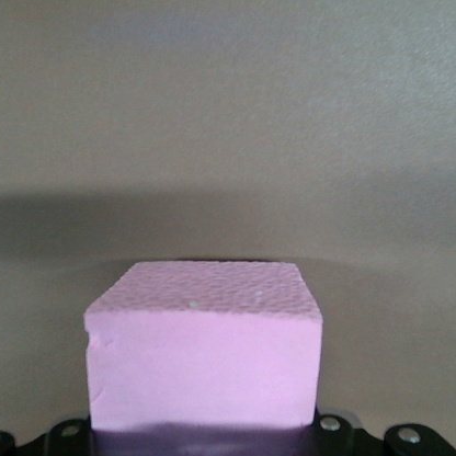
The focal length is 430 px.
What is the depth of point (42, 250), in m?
0.183
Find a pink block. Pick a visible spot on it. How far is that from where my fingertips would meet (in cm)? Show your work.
Where the fingertips would meet: pixel (211, 383), depth ~ 16.4 cm
Pink block: pixel (198, 342), depth ~ 10.0 cm
Ahead = object depth - fingertip depth = 10.0 - 16.4 = -6.4 cm
Right of the fingertips ~ 0.1 cm
Down from the fingertips ~ -3.3 cm
Distance = sqrt(ahead**2 + right**2 + down**2) = sqrt((-6.4)**2 + 0.1**2 + (-3.3)**2) = 7.2 cm
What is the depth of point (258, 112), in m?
0.167
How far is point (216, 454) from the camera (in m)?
0.105
